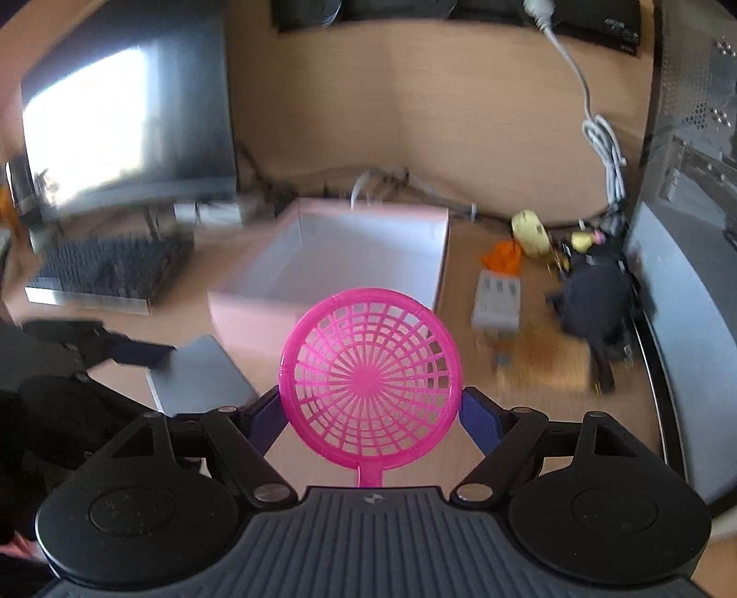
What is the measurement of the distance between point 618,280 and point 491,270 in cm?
16.2

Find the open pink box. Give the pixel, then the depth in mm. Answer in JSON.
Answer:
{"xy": [341, 258], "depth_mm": 433}

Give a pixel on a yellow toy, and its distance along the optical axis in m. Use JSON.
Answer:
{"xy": [529, 232], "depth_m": 0.418}

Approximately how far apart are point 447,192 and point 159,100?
454mm

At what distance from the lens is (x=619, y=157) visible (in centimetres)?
33.0

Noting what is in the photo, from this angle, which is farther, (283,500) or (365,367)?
(365,367)

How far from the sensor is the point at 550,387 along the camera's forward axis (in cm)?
28.2

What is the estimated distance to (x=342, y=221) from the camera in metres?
0.422

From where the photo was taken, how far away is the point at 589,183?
0.394 metres

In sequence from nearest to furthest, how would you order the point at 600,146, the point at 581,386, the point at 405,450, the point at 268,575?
1. the point at 268,575
2. the point at 405,450
3. the point at 581,386
4. the point at 600,146

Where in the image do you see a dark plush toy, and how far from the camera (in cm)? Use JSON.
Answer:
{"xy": [593, 302], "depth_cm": 28.9}

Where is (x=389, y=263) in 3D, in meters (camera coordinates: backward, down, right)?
(-0.421, -0.057, 0.020)

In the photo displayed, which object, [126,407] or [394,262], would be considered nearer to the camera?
[126,407]

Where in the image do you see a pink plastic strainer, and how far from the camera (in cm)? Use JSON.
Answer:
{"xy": [369, 377], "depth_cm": 13.3}

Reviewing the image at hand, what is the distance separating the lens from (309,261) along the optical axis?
43.1 cm

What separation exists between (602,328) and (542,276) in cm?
13.1

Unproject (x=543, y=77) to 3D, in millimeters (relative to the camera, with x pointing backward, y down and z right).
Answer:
(-327, -298, 219)

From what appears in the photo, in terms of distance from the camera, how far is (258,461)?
6.7cm

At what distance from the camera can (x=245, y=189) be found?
0.556m

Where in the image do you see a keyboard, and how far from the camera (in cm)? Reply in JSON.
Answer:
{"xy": [105, 270], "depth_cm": 41.3}

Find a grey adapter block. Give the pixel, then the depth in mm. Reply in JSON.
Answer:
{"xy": [496, 302], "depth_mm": 345}

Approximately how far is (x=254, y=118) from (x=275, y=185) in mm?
123

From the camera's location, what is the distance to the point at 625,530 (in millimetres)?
37
